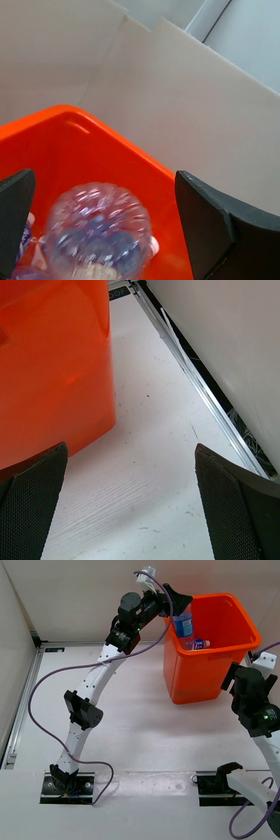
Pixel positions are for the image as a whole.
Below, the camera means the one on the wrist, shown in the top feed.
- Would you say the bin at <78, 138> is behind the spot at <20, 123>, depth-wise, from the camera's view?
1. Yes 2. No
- 1.
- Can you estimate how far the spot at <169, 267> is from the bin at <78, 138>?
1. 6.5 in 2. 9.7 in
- 2.
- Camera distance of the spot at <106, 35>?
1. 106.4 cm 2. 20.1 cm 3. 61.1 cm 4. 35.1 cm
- 3.
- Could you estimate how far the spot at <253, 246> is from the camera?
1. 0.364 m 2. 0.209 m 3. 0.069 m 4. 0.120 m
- 3.
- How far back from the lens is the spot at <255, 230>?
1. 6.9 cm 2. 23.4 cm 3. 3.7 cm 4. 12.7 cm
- 1.
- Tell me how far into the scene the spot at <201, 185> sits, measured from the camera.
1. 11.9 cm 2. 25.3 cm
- 1.
